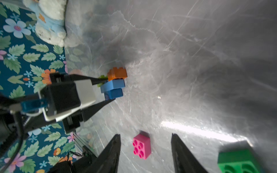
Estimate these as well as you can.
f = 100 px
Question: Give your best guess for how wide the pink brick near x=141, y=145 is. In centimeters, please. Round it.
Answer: 4

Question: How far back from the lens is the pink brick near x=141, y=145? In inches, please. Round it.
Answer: 7

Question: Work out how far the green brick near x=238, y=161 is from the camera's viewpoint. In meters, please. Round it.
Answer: 0.10

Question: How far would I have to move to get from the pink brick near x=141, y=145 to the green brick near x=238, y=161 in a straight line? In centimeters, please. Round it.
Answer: 14

